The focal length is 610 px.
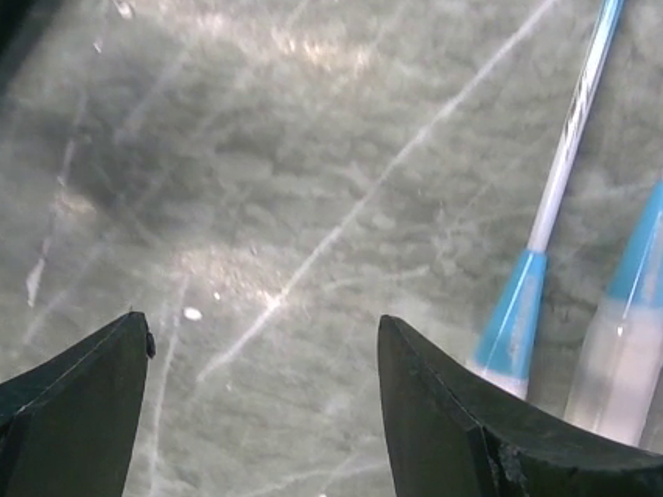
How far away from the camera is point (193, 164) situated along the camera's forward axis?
27.5 cm

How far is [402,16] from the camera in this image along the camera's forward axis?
0.251 metres

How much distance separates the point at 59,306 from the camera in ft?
0.973

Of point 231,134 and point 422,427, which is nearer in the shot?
point 422,427

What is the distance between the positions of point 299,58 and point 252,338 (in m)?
0.126

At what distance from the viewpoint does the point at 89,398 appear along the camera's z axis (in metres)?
0.102

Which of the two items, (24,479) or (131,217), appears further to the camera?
(131,217)

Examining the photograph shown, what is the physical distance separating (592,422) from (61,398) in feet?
0.713

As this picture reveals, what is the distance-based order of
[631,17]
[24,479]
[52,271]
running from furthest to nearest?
1. [52,271]
2. [631,17]
3. [24,479]

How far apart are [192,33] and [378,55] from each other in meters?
0.084

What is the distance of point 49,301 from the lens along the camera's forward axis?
0.976 ft

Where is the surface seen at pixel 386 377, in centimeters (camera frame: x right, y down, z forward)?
(1.2, 2.8, 13.3)

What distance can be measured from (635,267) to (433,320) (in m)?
0.079

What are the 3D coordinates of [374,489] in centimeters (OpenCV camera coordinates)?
(1.9, 10.9, 27.6)

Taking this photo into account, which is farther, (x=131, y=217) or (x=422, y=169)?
(x=131, y=217)

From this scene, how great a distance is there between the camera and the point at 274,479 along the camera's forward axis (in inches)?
11.22

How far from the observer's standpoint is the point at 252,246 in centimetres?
27.4

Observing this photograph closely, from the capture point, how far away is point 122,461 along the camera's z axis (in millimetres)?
123

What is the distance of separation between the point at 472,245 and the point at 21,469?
20.8cm

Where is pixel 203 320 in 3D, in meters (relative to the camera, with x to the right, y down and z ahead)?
(-0.060, 0.034, 0.283)

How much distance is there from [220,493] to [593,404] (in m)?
0.173

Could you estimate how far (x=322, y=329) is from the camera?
0.893 feet

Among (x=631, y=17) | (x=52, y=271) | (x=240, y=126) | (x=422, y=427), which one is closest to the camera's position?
(x=422, y=427)
